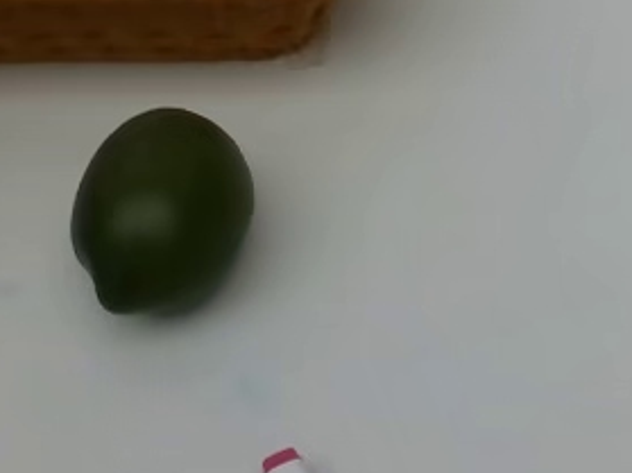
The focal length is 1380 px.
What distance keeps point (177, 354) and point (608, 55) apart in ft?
0.691

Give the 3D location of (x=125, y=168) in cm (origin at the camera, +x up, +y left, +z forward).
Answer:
(2.2, 6.2, 44.8)

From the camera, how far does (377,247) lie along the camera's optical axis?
48.5 centimetres

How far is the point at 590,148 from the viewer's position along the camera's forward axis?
50.9 cm

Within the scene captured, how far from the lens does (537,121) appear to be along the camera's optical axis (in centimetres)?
52.0

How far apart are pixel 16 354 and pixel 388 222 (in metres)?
0.136

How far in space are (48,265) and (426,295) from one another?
0.135 meters

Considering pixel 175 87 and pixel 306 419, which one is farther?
pixel 175 87

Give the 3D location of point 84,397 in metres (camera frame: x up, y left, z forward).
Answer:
(-0.052, 0.075, 0.454)

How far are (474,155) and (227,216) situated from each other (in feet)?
0.356

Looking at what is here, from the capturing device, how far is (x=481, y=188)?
0.500 meters

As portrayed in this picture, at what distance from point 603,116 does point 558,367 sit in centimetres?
11.8

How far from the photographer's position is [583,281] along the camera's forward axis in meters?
0.469

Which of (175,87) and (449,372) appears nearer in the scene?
(449,372)

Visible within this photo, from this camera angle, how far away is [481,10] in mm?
564

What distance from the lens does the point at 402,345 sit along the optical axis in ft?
1.503

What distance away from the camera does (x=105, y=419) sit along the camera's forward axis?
0.447 metres

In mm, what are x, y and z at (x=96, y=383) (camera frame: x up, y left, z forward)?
(-48, 72, 457)

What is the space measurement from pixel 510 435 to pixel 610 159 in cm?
12.5

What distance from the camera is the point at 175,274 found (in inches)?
17.38
